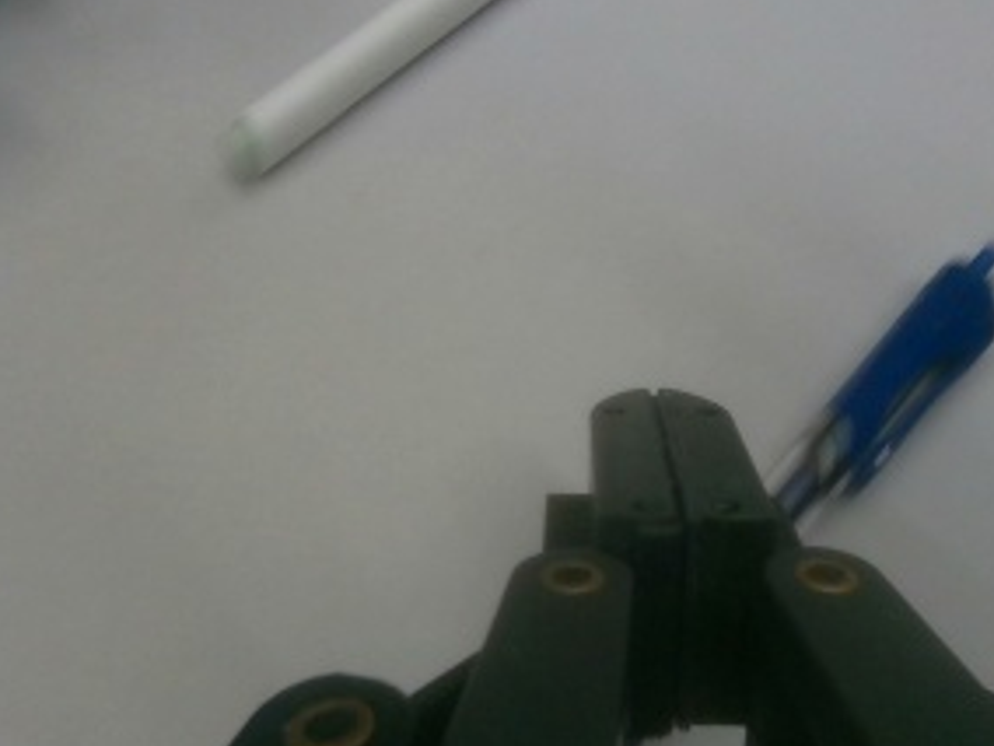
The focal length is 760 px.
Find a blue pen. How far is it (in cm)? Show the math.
Location: (897, 390)
Edge pixels: (868, 357), (930, 409)
Apparent size = √((930 - 868)² + (409 - 357)²) = 81 px
True size ≈ 1.5 cm
Depth = focal length × true size / apparent size = 760 × 1.5 / 81 = 14.1 cm
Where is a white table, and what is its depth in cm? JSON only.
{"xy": [106, 506], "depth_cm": 14.3}
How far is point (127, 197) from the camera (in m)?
0.174
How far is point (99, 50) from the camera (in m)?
0.195
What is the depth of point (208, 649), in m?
0.131
